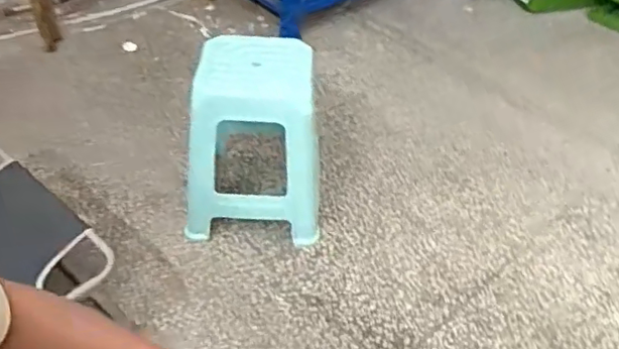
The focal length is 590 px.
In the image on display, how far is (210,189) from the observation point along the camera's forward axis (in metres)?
1.37

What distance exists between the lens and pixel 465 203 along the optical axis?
64.19 inches

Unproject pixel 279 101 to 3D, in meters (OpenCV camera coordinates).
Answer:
(-0.063, -0.155, 1.256)

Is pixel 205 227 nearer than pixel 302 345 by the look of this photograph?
No

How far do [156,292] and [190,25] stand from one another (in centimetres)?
126.6

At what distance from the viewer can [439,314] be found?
135.9 cm

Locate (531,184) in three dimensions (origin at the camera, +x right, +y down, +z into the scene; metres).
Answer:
(0.635, 0.027, 1.686)

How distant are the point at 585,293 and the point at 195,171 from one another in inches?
37.98

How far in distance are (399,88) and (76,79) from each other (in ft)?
3.65

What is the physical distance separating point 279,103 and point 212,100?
14.5 centimetres

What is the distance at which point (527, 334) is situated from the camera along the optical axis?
132.8 centimetres

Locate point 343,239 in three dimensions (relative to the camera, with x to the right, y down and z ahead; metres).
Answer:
(0.087, 0.168, 1.522)

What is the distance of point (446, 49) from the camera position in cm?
224.2

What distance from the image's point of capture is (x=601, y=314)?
4.478 feet

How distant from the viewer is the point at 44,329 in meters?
0.43

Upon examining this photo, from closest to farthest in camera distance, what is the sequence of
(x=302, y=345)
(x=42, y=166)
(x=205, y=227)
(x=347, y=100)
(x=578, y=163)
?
(x=302, y=345), (x=205, y=227), (x=42, y=166), (x=578, y=163), (x=347, y=100)

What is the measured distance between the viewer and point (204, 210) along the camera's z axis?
1414mm

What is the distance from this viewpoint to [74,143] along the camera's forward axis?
1.81 m

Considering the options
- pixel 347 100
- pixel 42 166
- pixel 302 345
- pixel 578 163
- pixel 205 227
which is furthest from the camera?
pixel 347 100

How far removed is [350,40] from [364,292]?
3.528 feet

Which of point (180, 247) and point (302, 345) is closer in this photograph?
point (302, 345)

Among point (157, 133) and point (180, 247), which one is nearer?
point (180, 247)

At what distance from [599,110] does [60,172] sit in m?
1.71
